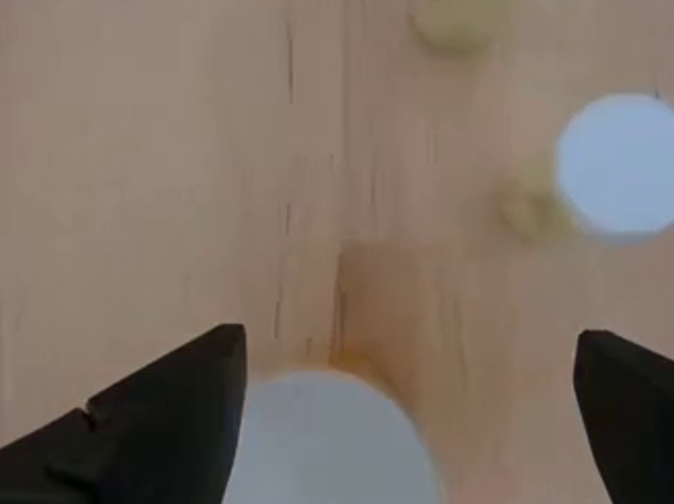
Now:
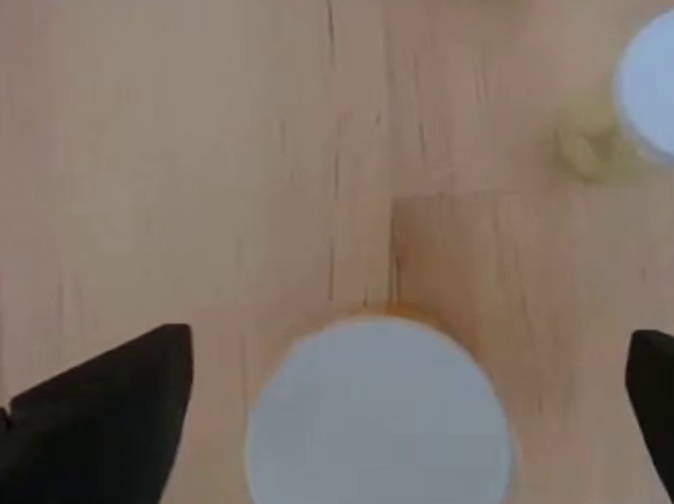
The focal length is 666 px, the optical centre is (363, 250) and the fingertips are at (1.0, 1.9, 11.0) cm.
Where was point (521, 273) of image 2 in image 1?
[460, 324]
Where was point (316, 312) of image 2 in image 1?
[262, 353]
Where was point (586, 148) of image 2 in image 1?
[528, 212]
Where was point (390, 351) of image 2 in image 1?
[329, 402]
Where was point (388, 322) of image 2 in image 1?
[328, 373]
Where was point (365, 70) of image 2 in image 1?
[322, 119]
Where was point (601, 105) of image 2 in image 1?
[542, 174]
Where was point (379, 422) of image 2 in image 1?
[315, 471]
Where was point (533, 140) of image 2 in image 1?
[479, 198]
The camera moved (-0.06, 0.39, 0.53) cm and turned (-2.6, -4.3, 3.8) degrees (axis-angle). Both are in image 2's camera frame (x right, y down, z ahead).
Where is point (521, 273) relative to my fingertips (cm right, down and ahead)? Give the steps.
Same point in image 1: (460, 324)
Lens distortion: small
Corrected for the turn = (460, 324) rotated by (2.6, 4.3, -3.8) degrees = (515, 286)
Shift in y = 286 - 273 = 13 px
Pixels from centre = 286 - 250 = 36 px
Depth = (focal length · move down - pixels from centre · move ahead) / shift = (666 · 0.39 - 36 · 0.53) / 13 = (259.74 - 19.08) / 13 = 240.66 / 13 = 18.5 cm
Right of the camera = (x - centre x) · depth / focal length = (521 - 363) · 18.5 / 666 = 4.4 cm
Down from the camera = (y - centre y) · depth / focal length = (273 - 250) · 18.5 / 666 = 0.6 cm
Offset = (right, down, depth) - fingertips = (4.4, 0.6, 18.5) - (1.0, 1.9, 11.0) = (3.4, -1.3, 7.5) cm
Would closing now pinch that exact spot? no
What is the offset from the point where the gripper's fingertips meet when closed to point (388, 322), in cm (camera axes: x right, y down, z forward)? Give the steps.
Same point in image 1: (328, 373)
Lens distortion: small
Corrected for the turn = (328, 373) rotated by (2.6, 4.3, -3.8) degrees = (385, 342)
Shift in y = 342 - 322 = 20 px
Pixels from centre = 342 - 250 = 92 px
Depth = (focal length · move down - pixels from centre · move ahead) / shift = (666 · 0.39 - 92 · 0.53) / 20 = (259.74 - 48.76) / 20 = 210.98 / 20 = 10.5 cm
Right of the camera = (x - centre x) · depth / focal length = (388 - 363) · 10.5 / 666 = 0.4 cm
Down from the camera = (y - centre y) · depth / focal length = (322 - 250) · 10.5 / 666 = 1.1 cm
Offset = (right, down, depth) - fingertips = (0.4, 1.1, 10.5) - (1.0, 1.9, 11.0) = (-0.6, -0.8, -0.5) cm
Would closing now pinch that exact spot? yes
